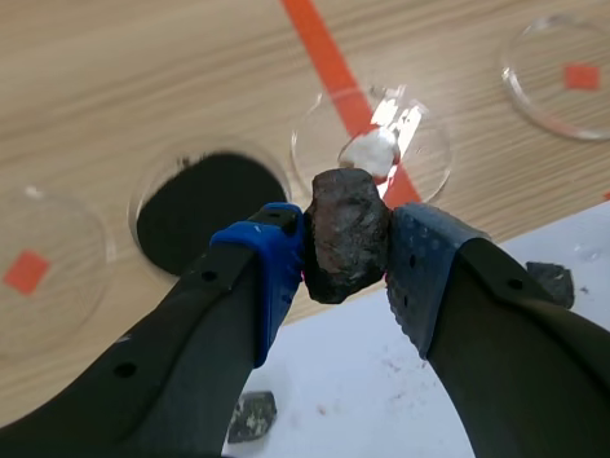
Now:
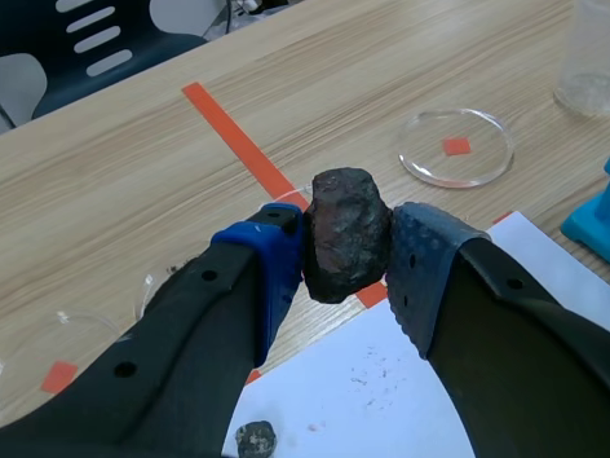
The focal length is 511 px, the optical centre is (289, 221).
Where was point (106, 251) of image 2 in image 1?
[105, 117]
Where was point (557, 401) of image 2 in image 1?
on the gripper
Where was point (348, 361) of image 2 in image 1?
[383, 337]
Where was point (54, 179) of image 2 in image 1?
[52, 1]
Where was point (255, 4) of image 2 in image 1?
out of view
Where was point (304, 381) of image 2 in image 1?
[324, 349]
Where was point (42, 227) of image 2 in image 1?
[28, 64]
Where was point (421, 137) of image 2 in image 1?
[538, 53]
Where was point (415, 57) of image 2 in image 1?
out of view
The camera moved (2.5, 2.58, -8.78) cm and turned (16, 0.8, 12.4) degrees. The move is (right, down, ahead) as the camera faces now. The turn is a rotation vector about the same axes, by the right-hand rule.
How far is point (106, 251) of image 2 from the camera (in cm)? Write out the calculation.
In image 1: (105, 117)
Lens distortion: small
With the camera's turn undone = (105, 117) rotated by (-16, -0.8, -12.4) degrees = (96, 302)
Parallax in y = 302 - 251 = 51 px
Pixels from centre = 302 - 221 = 81 px
Depth = (focal length × move down - pixels from centre × move ahead) / parallax = (511 × 2.58 - 81 × (-8.78)) / 51 = (1318.38 - (-711.18)) / 51 = 2029.56 / 51 = 39.8 cm
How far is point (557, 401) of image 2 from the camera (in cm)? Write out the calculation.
In image 1: it moves with the camera, so can't triangulate
Estimated depth ≈ 8.1 cm
